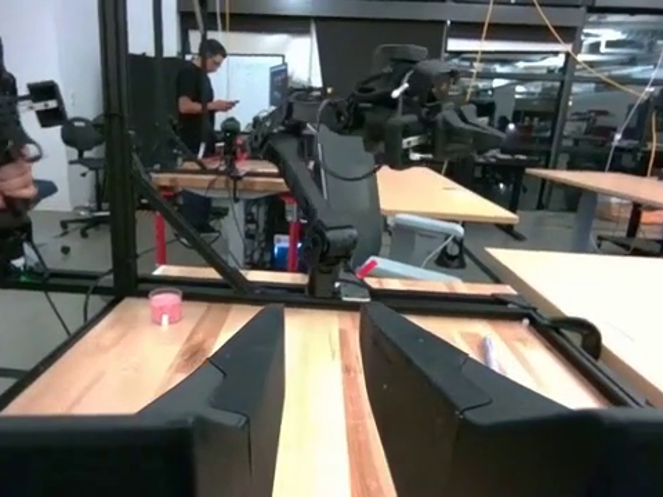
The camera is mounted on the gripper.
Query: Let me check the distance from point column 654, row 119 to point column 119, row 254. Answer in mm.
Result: 4590 mm
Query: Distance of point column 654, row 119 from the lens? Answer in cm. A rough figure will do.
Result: 401 cm
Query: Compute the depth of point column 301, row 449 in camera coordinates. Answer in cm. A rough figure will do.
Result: 46 cm
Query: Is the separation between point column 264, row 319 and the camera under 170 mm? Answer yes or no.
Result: yes
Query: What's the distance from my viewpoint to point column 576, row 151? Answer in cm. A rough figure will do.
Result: 449 cm
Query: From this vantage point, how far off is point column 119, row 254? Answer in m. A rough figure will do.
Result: 0.77 m
